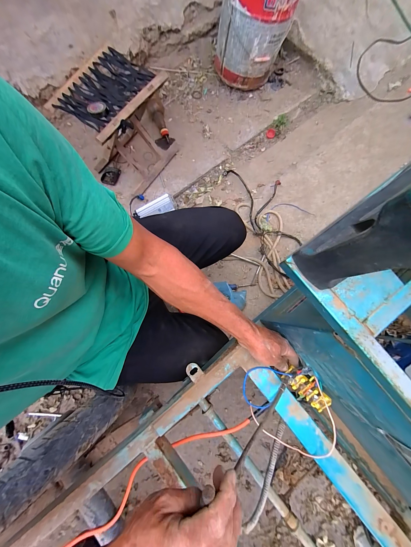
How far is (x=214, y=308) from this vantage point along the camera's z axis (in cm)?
37.7

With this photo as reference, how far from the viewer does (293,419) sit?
16.62 inches

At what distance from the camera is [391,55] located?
989 millimetres

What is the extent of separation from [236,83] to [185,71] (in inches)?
10.92

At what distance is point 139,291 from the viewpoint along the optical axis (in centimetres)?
48.4

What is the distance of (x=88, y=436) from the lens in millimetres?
404

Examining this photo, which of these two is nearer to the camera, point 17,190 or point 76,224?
point 17,190

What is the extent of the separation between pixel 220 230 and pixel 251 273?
14.37 inches

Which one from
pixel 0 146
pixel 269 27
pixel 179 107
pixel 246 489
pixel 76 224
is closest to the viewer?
pixel 0 146

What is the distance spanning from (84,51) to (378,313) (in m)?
1.297

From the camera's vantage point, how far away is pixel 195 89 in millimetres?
1014

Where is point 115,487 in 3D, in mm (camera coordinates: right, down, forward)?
(-292, 696, 664)

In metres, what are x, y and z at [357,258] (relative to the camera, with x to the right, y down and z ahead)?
(0.107, -0.011, 0.143)

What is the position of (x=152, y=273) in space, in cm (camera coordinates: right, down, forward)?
(-9.0, 0.0, 34.9)

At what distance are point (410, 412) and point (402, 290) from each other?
0.401 feet

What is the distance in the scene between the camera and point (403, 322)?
1.666ft

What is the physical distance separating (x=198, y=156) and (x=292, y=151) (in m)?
0.433

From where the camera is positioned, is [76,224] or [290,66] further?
[290,66]

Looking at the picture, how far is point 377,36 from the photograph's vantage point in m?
0.995

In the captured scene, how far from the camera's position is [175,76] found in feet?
3.273

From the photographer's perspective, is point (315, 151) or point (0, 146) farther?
point (315, 151)

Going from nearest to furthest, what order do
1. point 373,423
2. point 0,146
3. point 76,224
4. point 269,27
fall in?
point 0,146
point 76,224
point 373,423
point 269,27
